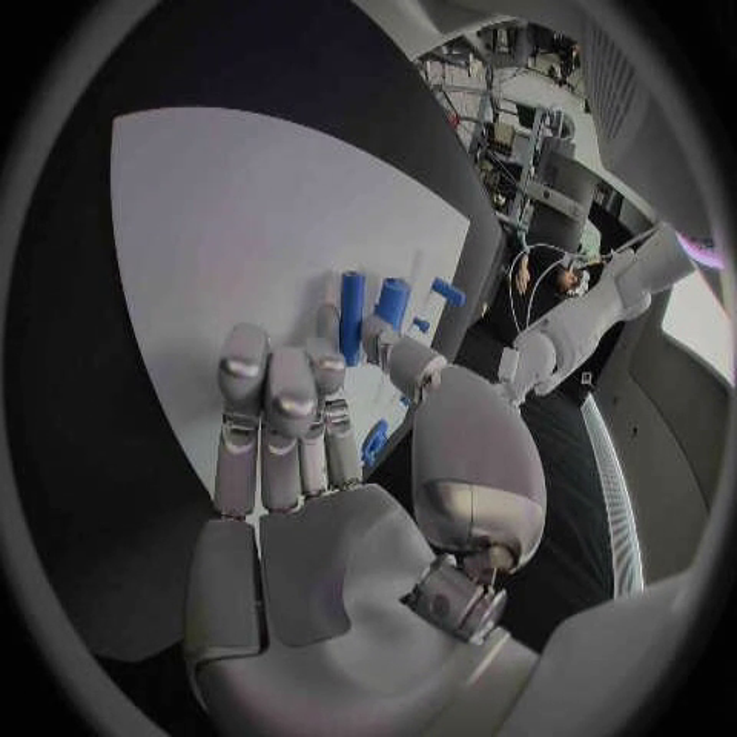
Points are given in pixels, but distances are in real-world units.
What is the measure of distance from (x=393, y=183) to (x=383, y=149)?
0.025 meters

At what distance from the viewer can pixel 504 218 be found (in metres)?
0.892

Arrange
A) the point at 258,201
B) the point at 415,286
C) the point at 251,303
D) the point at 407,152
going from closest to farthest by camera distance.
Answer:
the point at 258,201 < the point at 251,303 < the point at 407,152 < the point at 415,286

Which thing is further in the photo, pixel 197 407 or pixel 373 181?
pixel 373 181

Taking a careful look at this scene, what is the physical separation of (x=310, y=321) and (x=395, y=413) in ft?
1.021

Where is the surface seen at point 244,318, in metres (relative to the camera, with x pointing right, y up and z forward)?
(-0.066, 0.022, 0.103)

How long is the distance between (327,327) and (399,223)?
0.099m

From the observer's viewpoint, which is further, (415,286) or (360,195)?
(415,286)

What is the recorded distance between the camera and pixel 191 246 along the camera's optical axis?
66 millimetres

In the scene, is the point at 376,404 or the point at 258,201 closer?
the point at 258,201

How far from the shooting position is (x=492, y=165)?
0.923 metres

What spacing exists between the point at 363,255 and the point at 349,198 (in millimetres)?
39

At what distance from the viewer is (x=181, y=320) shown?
0.076 m

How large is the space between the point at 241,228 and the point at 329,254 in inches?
2.32

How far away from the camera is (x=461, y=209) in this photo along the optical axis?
9.52 inches

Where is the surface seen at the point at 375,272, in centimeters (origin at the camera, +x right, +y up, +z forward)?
(1.1, 6.4, 16.8)

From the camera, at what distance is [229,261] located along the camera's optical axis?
3.28 inches

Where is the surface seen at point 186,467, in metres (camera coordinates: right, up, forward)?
(-0.123, -0.056, 0.107)

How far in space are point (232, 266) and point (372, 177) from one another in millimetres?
101

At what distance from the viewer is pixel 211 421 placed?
11.1 cm

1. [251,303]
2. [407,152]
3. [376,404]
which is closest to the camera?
[251,303]

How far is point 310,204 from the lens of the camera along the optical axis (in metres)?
0.101

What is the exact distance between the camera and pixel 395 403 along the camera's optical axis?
1.241 feet
